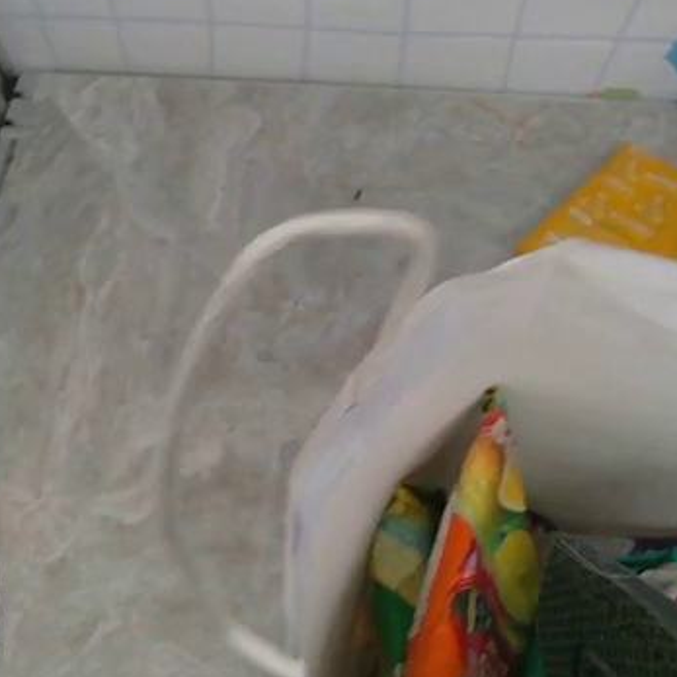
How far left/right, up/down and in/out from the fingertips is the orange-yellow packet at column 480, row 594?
I'd say 8.3 centimetres right, 15.0 centimetres down and 13.6 centimetres forward.
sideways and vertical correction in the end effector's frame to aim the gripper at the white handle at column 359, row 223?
In the tool frame, pointing the fingers straight at the white handle at column 359, row 223 calls for a shift of 6.9 centimetres right and 11.3 centimetres down.
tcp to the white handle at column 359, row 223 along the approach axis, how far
Around 42.6 centimetres forward.
